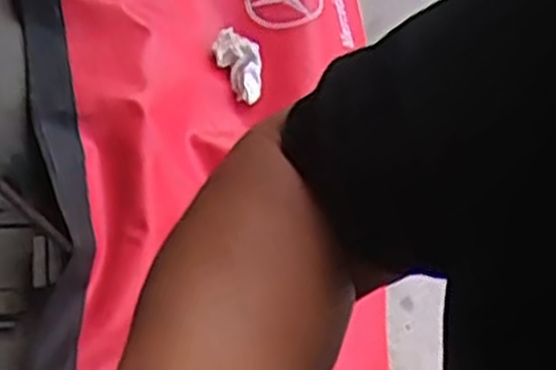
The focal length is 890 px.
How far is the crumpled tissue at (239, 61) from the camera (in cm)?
88.4
